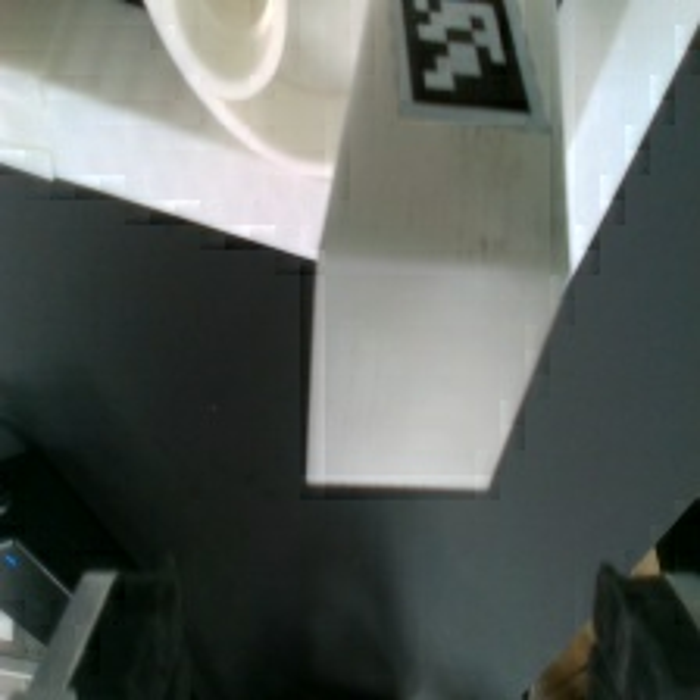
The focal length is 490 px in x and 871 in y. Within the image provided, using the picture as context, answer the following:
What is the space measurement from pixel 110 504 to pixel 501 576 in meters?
0.263

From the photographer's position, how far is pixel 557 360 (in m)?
0.244

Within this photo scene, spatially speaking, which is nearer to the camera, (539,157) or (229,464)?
(539,157)

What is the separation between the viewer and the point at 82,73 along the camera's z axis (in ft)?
0.480

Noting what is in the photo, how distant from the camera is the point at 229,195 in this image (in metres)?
0.159

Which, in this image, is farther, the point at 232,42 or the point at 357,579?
the point at 357,579

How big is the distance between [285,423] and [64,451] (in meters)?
0.128

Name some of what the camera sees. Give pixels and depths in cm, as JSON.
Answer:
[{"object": "leg", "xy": [439, 298], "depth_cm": 7.2}, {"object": "seat disc", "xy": [235, 64], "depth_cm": 14.1}]

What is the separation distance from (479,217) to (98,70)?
0.126 meters

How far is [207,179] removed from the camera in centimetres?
15.6

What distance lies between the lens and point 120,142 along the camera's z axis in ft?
0.494

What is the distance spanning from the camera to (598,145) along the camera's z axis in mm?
149

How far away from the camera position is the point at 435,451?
90 millimetres

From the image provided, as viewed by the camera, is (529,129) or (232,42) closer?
(529,129)

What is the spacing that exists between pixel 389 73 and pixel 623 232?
163mm

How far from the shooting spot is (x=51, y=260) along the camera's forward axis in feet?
0.702

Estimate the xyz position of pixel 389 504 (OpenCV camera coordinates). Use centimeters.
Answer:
(2.1, 5.6, 30.8)

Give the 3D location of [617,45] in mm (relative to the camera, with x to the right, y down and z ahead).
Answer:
(71, -46, 134)
